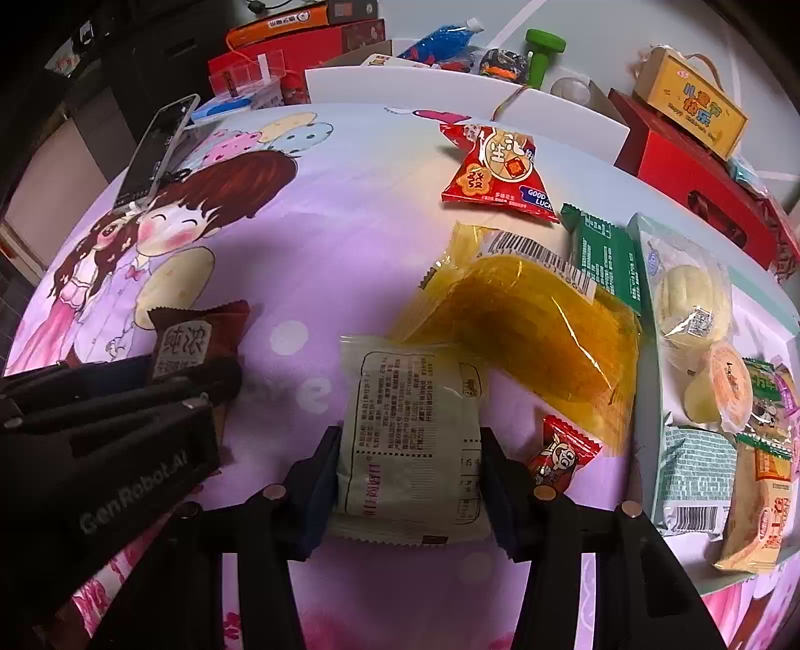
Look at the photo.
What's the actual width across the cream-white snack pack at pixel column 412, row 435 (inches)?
~2.0 inches.

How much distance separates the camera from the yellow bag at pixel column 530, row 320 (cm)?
~10.2 centimeters.

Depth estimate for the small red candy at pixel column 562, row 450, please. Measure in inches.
~4.1 inches.

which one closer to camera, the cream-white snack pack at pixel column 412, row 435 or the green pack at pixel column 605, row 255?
The cream-white snack pack.

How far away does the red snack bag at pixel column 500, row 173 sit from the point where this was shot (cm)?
~15.9 centimeters.

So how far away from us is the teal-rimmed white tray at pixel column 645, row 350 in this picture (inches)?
~4.9 inches.

